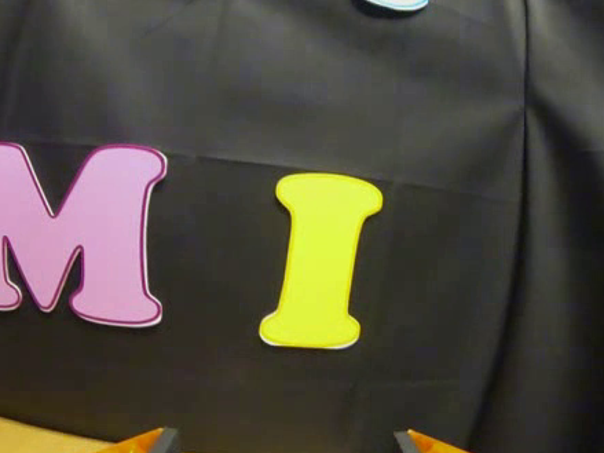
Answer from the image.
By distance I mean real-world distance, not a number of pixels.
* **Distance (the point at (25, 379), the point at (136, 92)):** 593 mm
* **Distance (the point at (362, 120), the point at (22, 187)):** 551 mm
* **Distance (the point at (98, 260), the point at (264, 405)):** 392 mm
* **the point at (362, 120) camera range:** 673 mm
